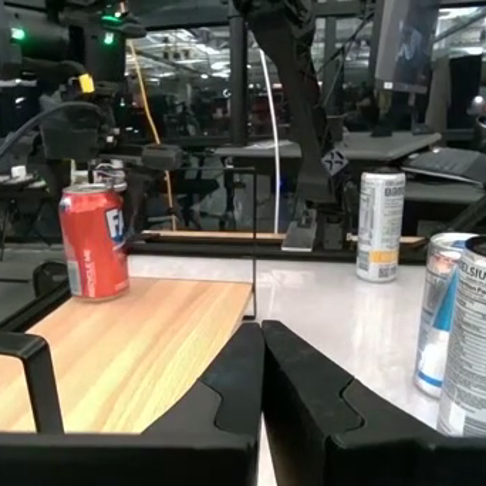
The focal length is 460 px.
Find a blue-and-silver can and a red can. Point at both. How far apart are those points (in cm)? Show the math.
Blue-and-silver can: pixel (446, 243), depth ≈ 37.2 cm
Red can: pixel (90, 201), depth ≈ 46.4 cm
Offset in the image plane ≈ 31.7 cm
Depth offset = 46.4 - 37.2 = 9.2 cm
Total distance = √(offset in the image plane² + depth offset²) = √(31.7² + 9.2²) = 33.0 cm
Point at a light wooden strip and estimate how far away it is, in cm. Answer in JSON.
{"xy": [138, 343], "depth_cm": 41.0}
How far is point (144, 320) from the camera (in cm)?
45.5
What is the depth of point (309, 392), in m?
0.07
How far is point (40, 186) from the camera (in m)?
2.08
